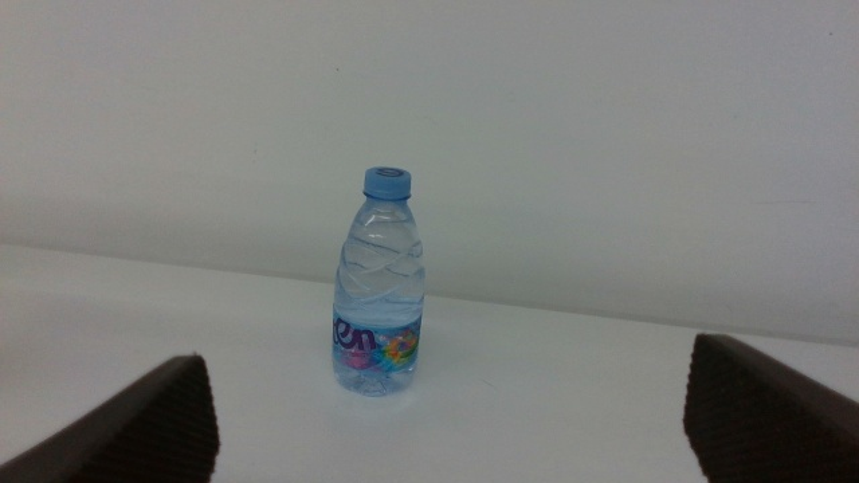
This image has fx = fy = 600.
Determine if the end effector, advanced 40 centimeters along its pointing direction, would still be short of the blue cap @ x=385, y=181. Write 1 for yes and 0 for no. 0
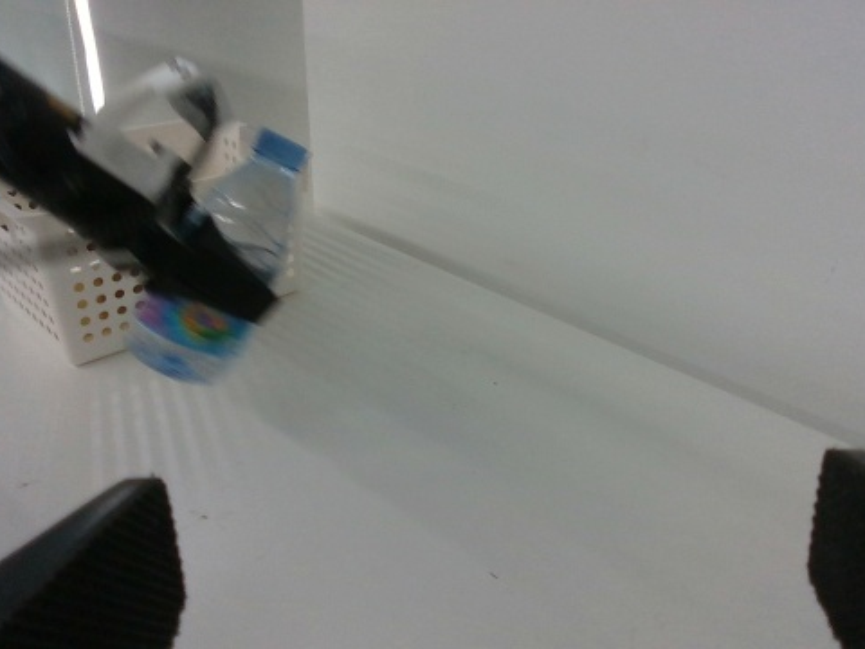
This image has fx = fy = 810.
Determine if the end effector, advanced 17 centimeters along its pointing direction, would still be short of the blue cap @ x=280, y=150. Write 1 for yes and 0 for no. 1
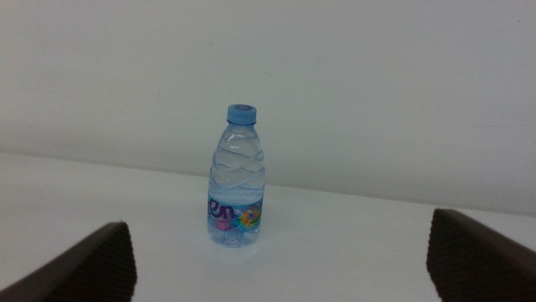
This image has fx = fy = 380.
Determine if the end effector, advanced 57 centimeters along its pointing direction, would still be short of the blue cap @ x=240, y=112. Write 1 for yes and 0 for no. 0
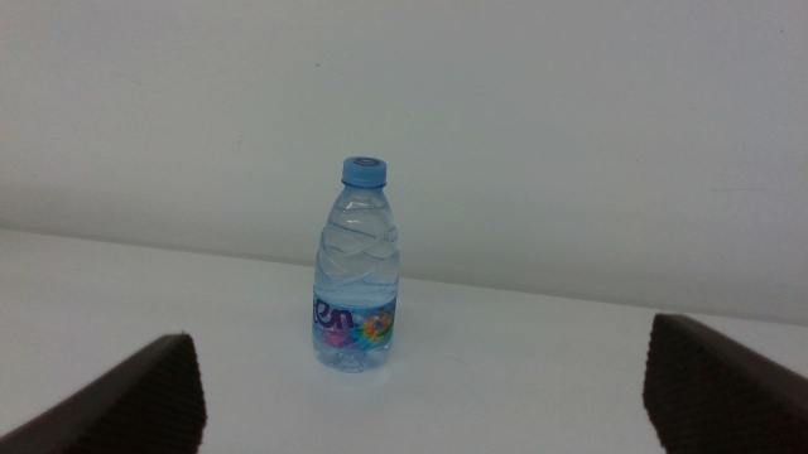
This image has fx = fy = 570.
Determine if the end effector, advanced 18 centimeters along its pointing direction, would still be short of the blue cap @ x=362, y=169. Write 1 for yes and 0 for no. 1
